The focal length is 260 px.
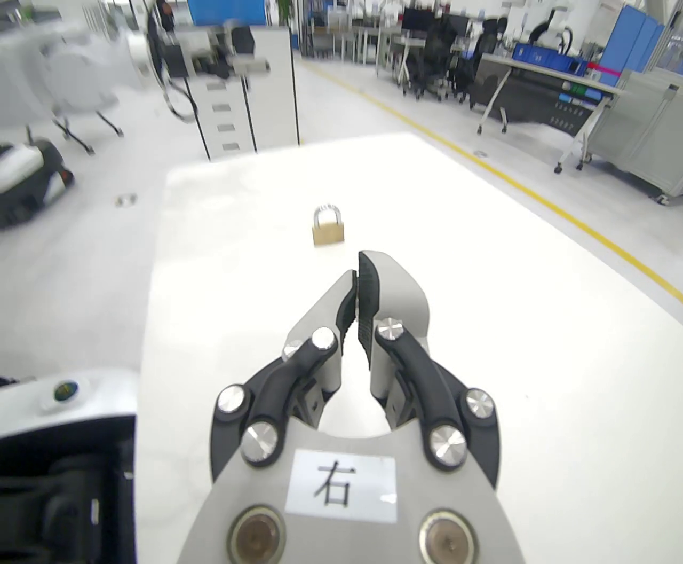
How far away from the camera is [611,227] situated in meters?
1.604

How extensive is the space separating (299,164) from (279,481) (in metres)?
0.584

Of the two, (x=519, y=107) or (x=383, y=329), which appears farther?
(x=519, y=107)

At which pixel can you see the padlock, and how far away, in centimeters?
(326, 227), 35.3 centimeters

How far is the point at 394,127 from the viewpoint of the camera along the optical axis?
9.539 feet

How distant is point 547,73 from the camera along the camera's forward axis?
203.9 centimetres

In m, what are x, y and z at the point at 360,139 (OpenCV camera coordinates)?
(0.036, -0.327, 0.651)

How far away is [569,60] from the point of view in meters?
1.964

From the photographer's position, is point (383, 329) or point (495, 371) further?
point (495, 371)

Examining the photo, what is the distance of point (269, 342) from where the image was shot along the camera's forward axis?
0.266 metres

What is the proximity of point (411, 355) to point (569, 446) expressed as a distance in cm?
23.2

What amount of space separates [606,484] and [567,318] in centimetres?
16.1

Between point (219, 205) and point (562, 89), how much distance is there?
3073mm

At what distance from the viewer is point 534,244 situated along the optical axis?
36.6 centimetres

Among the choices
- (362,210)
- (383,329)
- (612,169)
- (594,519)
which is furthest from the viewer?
(612,169)

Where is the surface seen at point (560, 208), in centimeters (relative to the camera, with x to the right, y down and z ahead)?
(149.6, -41.5, 175.4)

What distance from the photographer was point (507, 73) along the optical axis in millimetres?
2498

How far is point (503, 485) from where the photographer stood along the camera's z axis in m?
0.178
